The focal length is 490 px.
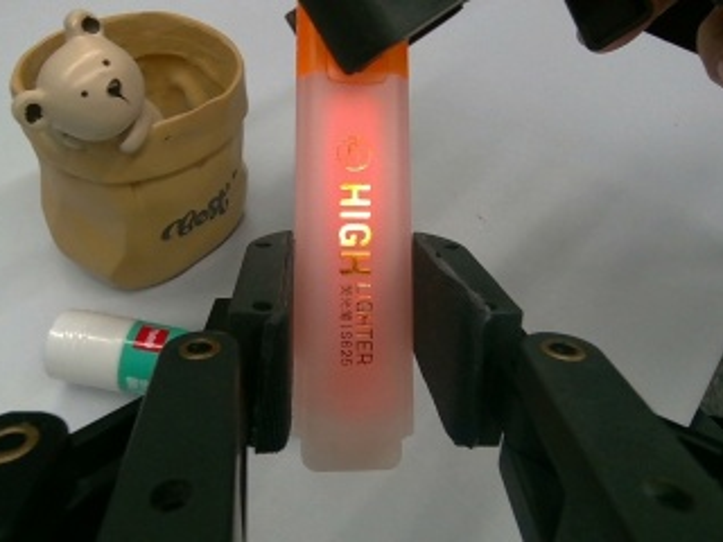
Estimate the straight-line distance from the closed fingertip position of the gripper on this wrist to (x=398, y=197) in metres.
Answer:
0.025

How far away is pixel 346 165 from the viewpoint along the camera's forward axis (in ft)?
0.301

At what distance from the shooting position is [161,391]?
60 mm

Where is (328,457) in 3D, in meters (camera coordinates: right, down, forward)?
(-0.007, 0.036, 0.094)

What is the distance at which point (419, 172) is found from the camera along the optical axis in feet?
0.882

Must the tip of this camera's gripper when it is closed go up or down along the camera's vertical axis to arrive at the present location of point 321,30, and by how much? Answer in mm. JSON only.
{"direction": "up", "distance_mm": 44}

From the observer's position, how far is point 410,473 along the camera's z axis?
0.176m

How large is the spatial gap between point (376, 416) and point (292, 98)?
238 millimetres

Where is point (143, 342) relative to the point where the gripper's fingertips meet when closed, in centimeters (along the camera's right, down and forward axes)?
(-7.3, 2.2, 4.6)

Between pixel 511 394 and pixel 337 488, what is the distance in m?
0.109

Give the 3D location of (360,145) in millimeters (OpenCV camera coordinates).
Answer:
(0, -23, 92)

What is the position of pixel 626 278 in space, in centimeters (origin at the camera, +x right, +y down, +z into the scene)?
(12.8, 0.4, 24.9)

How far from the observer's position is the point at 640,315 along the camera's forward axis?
237 millimetres

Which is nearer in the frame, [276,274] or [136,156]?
[276,274]

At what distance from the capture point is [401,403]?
9.5 centimetres

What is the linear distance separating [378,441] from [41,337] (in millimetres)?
151

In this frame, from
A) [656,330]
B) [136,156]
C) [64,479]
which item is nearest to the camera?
[64,479]

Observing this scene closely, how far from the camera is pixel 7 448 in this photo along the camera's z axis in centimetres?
5.6

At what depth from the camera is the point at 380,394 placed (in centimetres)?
9.5

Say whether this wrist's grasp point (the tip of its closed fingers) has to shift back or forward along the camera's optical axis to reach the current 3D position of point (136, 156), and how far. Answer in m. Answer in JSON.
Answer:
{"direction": "forward", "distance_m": 0.034}

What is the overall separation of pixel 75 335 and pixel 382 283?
11.8 centimetres

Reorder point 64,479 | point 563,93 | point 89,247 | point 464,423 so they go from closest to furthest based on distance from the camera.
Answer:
point 64,479
point 464,423
point 89,247
point 563,93

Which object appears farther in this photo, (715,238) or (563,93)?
(563,93)

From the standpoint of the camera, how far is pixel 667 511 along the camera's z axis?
4.9cm

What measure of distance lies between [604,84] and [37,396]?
38.3cm

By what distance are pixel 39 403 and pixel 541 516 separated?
168 millimetres
